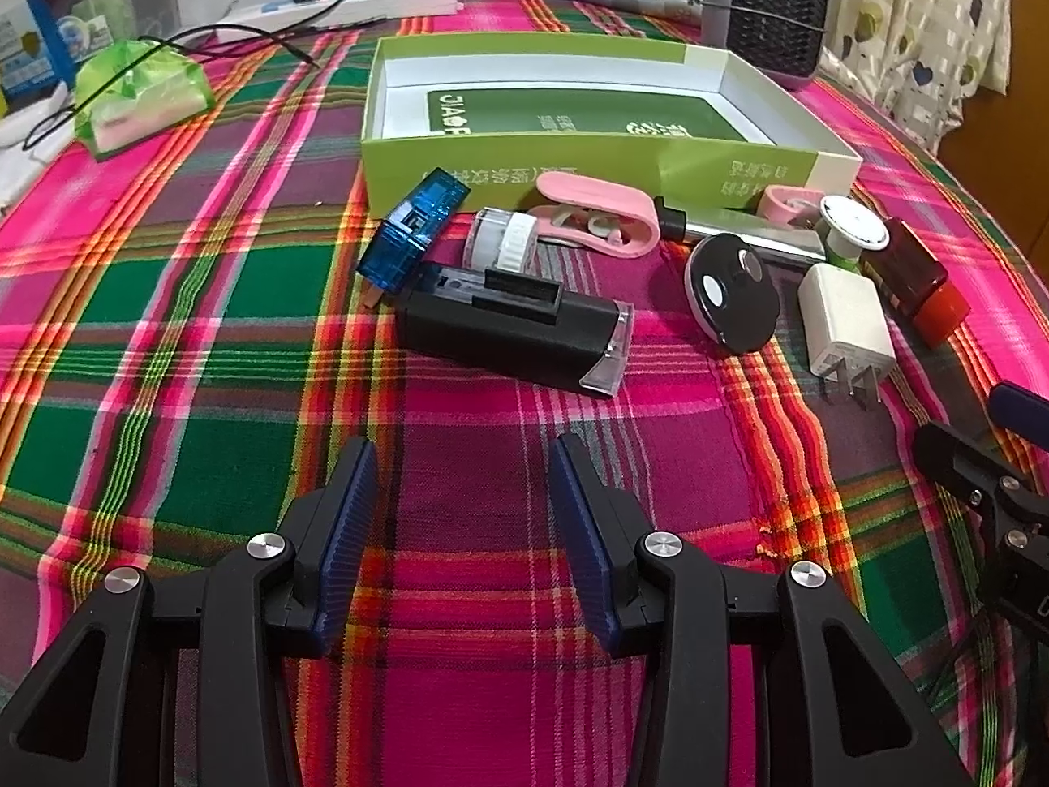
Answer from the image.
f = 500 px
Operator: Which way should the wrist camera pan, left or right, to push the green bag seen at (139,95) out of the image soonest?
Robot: right
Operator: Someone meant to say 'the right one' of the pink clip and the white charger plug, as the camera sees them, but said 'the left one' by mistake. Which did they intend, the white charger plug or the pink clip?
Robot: the white charger plug
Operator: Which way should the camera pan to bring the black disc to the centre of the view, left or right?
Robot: right
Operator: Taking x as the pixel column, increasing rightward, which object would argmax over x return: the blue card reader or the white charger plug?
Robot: the white charger plug
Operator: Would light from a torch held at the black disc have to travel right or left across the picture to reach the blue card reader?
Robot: left
